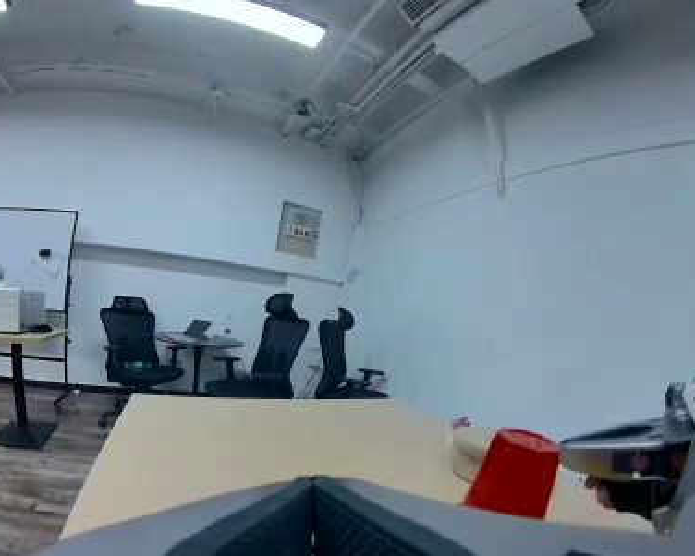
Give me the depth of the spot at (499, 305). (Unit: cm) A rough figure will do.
About 171 cm from the camera.
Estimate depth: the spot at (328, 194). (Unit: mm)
It's 3209 mm away.
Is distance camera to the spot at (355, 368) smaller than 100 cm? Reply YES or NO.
NO
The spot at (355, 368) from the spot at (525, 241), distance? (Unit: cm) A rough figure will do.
Straight line: 195 cm.
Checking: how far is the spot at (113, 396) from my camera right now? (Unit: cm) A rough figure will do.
Roughly 192 cm.
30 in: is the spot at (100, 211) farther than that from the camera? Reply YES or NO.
YES
